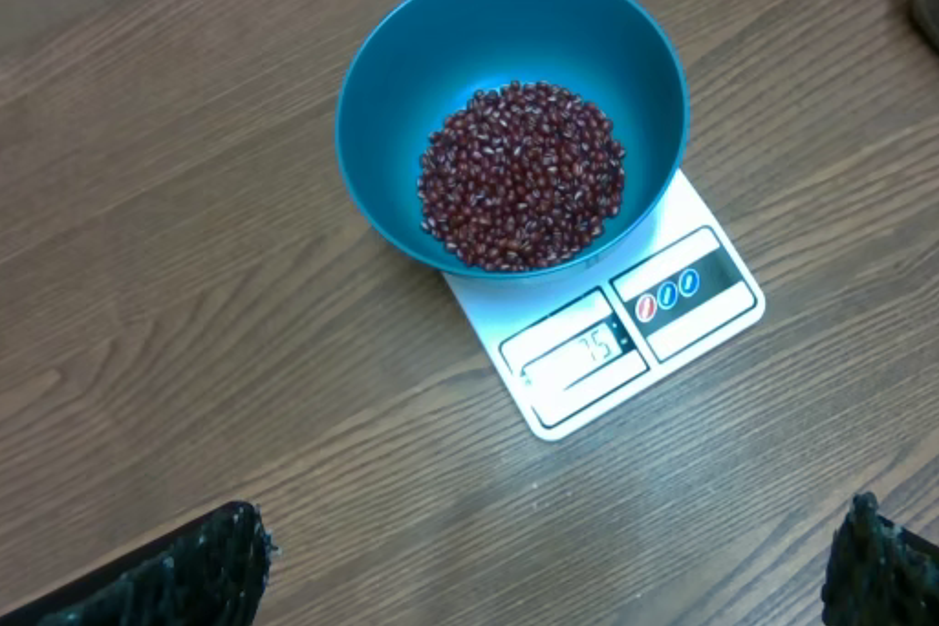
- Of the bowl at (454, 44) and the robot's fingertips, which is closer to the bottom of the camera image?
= the robot's fingertips
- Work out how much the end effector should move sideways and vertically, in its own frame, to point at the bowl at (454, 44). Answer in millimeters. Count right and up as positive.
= -56, 69
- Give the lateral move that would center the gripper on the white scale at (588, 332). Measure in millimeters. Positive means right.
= 18
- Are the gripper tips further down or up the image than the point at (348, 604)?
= up
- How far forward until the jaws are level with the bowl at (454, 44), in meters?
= 0.292
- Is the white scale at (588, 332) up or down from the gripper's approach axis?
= down
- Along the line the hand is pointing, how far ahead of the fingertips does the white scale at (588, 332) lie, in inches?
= 9.1
